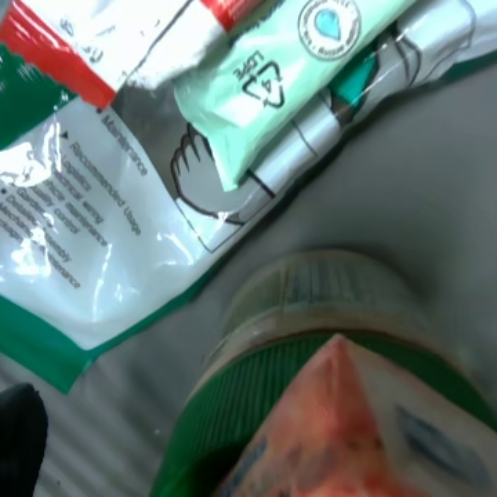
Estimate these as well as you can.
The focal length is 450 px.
In 3D, how far are the fingertips from the green packet at <250, 89>?
1. 69 mm 2. 99 mm 3. 48 mm 4. 33 mm
1

